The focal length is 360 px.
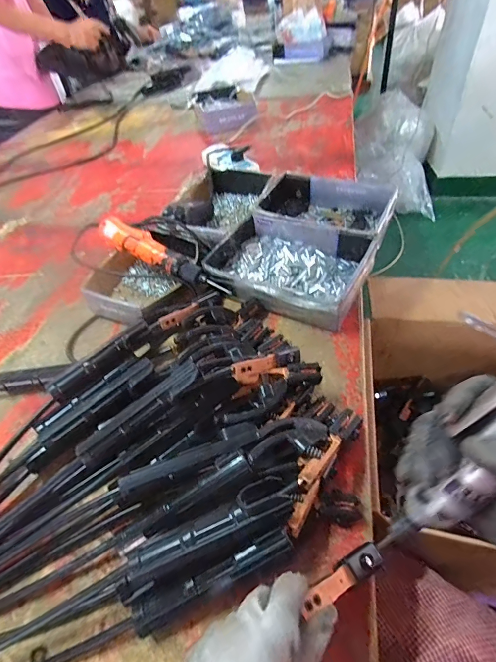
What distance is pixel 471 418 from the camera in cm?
22.7

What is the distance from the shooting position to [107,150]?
45.65 inches

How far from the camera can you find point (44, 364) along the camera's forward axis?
57.4 cm

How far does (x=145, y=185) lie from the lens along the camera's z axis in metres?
0.98

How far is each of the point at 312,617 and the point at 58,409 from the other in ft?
1.24

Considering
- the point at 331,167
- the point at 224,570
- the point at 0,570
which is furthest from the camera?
the point at 331,167

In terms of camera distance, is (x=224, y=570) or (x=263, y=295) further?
(x=263, y=295)

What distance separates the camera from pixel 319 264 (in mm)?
644

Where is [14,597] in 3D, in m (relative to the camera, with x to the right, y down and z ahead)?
(-0.236, 0.269, 0.362)

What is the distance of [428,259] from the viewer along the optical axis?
1.87 m

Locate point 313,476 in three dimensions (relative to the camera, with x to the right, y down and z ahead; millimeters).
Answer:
(63, 140, 344)

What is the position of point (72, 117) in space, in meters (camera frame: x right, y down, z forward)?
(-0.731, -0.886, 1.484)

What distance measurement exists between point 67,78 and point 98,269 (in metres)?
1.46

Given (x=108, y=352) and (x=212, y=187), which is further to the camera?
(x=212, y=187)

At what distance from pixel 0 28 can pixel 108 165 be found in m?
0.84

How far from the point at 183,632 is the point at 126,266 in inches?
21.58

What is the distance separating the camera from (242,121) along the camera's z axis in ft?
3.85

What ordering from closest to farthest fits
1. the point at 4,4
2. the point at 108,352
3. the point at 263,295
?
the point at 108,352 → the point at 263,295 → the point at 4,4

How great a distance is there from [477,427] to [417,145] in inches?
93.18

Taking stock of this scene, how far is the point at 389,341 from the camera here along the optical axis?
2.280ft

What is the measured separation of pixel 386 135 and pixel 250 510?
2.43 metres

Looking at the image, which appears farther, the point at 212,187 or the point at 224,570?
the point at 212,187

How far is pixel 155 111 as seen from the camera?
138.2cm
